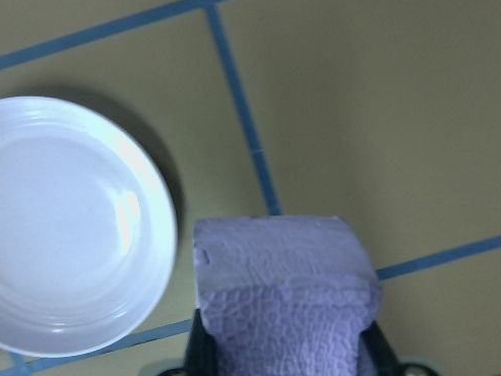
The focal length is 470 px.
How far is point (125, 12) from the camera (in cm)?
34.2
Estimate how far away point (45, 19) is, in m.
0.343
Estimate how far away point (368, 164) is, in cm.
35.9
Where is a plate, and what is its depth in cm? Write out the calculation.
Location: (38, 226)
Edges: (46, 98), (46, 357)
Size in the image = 357 - 98 = 259 px
Physical size ≈ 19.9 cm
Depth = focal length · physical size / size in the image = 470 · 19.9 / 259 = 36.1 cm
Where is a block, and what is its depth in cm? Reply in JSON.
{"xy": [282, 317], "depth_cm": 13.6}
